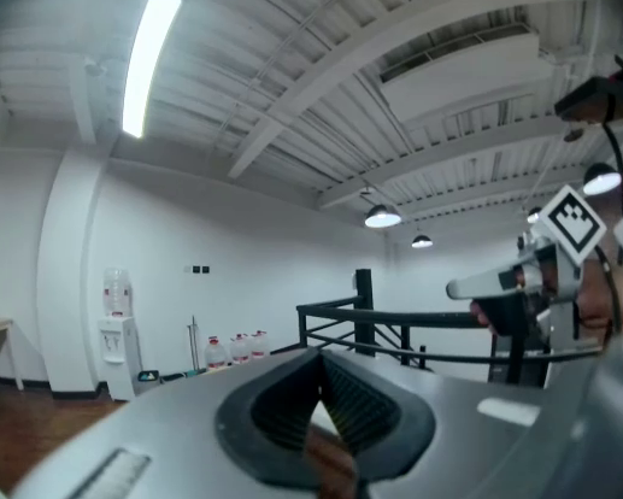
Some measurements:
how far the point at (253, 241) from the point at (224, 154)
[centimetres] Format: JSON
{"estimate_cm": 126}

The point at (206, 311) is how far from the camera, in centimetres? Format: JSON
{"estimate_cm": 190}

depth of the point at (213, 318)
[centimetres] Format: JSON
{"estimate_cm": 194}

